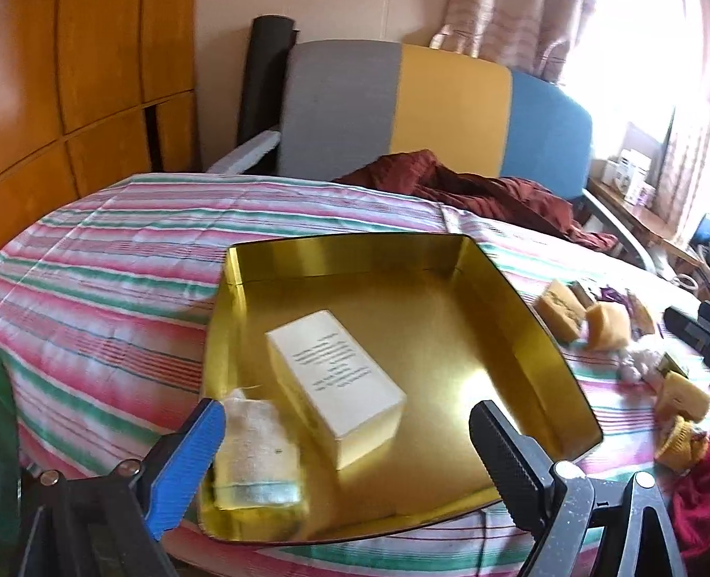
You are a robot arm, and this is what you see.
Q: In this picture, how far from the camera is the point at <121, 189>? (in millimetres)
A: 551 mm
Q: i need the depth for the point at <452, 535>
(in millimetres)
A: 157 mm
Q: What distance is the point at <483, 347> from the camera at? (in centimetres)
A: 29.3 cm
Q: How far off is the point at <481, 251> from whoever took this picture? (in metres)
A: 0.333 m
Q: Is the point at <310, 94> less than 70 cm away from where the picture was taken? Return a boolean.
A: false
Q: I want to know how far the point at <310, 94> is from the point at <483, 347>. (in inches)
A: 38.5 in
